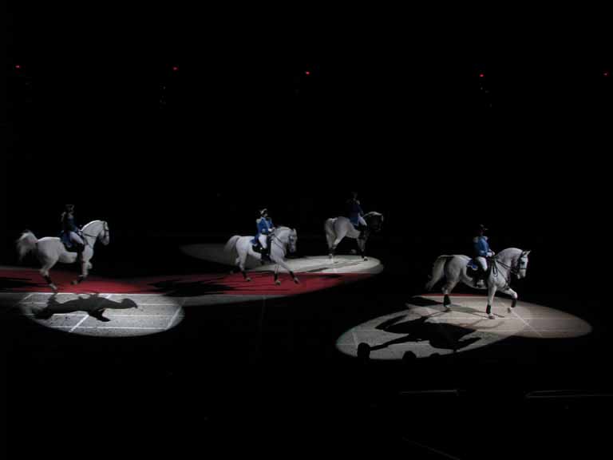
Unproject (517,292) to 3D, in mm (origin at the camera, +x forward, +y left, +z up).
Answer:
(12648, -4940, -1466)

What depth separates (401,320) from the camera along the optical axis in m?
10.2

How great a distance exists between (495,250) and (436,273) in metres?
7.48

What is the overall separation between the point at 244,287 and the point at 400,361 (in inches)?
206

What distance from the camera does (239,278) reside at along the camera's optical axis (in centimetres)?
1331

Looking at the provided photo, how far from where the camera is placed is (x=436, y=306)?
443 inches

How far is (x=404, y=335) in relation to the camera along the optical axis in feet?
30.7

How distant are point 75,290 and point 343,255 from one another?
26.6 ft

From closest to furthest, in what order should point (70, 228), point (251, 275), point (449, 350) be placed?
point (449, 350), point (70, 228), point (251, 275)

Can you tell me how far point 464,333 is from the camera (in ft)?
31.3

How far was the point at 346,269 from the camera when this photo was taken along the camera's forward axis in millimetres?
14672

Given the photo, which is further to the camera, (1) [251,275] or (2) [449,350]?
(1) [251,275]

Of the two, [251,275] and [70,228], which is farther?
[251,275]

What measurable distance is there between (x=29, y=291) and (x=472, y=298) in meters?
9.60

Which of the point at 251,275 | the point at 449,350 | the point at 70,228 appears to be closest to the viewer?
the point at 449,350

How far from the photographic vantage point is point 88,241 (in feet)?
39.3

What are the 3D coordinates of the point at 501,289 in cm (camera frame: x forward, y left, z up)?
(1061, -383, -117)

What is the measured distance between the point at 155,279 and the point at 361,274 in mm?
5168

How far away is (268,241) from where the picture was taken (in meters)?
12.5

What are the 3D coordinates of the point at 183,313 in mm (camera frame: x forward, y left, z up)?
(10234, 2319, -1579)

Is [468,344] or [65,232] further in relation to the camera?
[65,232]

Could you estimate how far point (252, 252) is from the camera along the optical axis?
13000mm

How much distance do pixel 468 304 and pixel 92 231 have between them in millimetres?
8345
